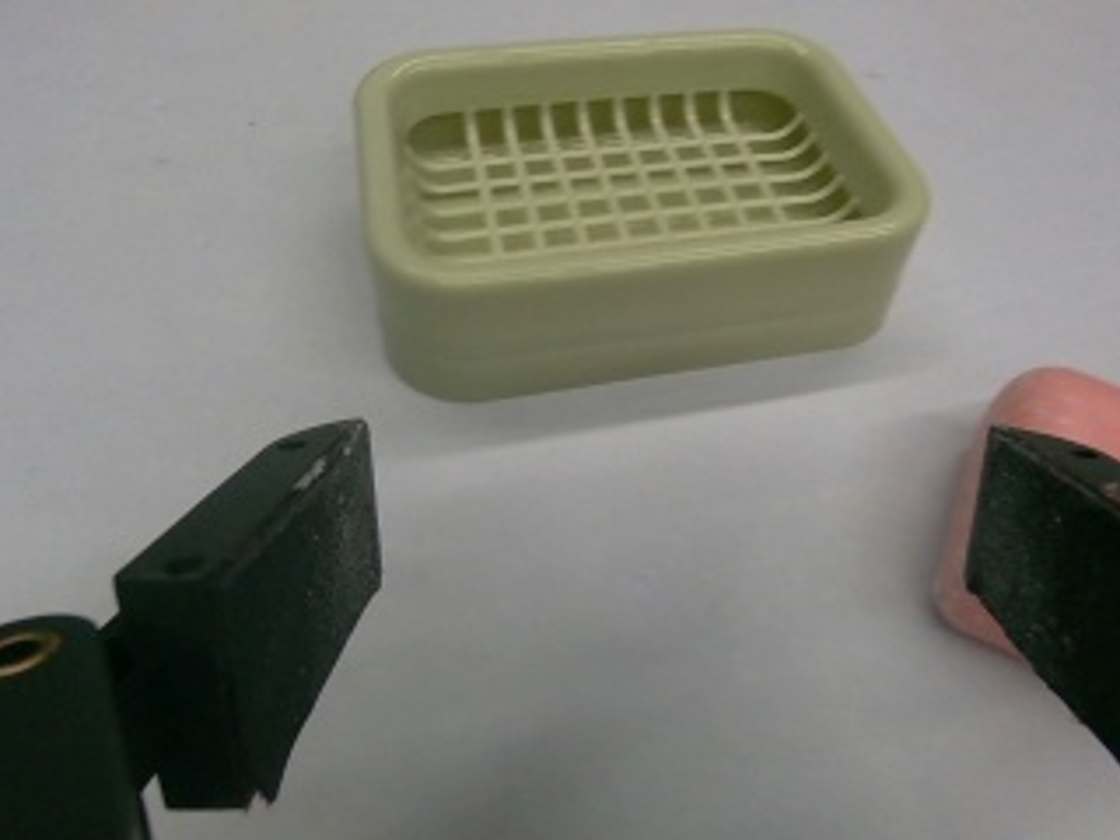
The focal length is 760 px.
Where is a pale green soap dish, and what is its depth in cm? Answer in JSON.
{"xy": [645, 197], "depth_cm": 18.4}
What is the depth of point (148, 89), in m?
0.227
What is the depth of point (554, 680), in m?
0.133
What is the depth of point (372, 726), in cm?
12.7
